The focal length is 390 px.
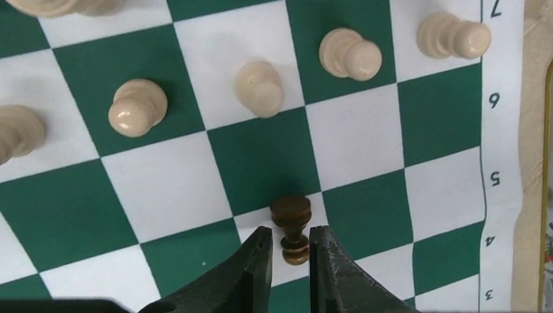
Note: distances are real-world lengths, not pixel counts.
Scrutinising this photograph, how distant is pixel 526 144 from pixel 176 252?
0.161 m

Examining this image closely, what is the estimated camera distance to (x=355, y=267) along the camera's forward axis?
10.4 centimetres

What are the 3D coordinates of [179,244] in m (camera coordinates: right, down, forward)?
(-0.038, 0.035, 0.156)

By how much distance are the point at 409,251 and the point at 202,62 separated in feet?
0.406

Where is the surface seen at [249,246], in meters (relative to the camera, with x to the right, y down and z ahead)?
(-0.008, 0.028, 0.121)

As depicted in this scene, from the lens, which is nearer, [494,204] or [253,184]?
[253,184]

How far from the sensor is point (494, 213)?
17.7 centimetres

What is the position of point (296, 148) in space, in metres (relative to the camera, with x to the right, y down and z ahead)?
(0.008, -0.003, 0.150)

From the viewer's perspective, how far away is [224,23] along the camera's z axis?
13.1 cm

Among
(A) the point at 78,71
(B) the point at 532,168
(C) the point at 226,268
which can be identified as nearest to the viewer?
(C) the point at 226,268

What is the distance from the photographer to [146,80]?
0.130 meters

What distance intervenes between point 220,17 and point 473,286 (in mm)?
178

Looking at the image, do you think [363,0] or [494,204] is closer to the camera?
[363,0]

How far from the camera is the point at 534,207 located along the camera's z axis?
182 millimetres

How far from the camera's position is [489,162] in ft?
0.546

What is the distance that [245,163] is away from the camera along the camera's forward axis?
0.149 metres

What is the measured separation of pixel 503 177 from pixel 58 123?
0.596 ft

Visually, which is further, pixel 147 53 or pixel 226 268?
pixel 147 53

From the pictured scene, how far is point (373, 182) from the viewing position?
161mm

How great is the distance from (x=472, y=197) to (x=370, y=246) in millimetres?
53

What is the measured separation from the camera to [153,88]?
128 mm

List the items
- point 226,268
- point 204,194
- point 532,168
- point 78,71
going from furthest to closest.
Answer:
point 532,168 → point 204,194 → point 78,71 → point 226,268

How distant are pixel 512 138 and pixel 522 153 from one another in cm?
1.1
